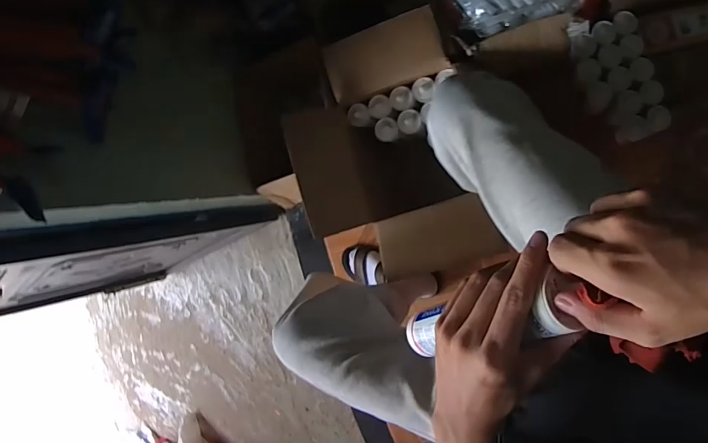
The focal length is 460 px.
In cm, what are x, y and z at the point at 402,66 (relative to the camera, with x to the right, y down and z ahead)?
(8.6, -30.0, 84.9)

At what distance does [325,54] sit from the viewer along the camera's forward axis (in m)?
0.895

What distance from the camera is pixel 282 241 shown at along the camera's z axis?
51.33 inches

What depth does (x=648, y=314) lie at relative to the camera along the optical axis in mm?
200

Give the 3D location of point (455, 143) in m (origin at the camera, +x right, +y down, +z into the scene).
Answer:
(0.130, -0.101, 0.572)

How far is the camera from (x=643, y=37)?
714 millimetres

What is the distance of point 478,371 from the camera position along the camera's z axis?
0.889 ft

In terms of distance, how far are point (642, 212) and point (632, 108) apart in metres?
0.649

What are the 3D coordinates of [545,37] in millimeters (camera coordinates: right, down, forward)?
(346, -347, 750)

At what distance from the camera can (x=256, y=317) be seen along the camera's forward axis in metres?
1.372

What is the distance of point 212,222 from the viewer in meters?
1.041

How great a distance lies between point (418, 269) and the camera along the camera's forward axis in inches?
34.41

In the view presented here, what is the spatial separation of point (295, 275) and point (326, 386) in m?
0.690

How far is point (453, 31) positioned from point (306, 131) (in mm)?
337

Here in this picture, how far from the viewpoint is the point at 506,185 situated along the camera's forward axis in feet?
1.713
